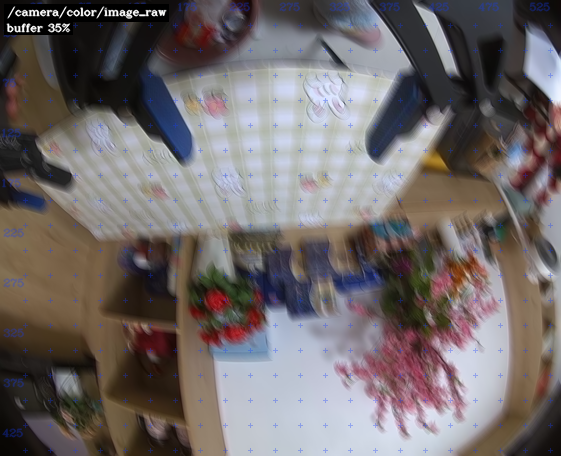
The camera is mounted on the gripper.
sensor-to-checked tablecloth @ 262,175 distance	518 millimeters
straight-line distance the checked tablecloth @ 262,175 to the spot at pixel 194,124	211 millimeters
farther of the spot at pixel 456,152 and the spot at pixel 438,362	the spot at pixel 456,152
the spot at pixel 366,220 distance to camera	774 millimeters
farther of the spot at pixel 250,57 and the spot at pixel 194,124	the spot at pixel 250,57
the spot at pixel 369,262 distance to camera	876 millimeters
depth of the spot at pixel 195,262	796 millimeters
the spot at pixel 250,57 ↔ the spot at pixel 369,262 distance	964 millimeters
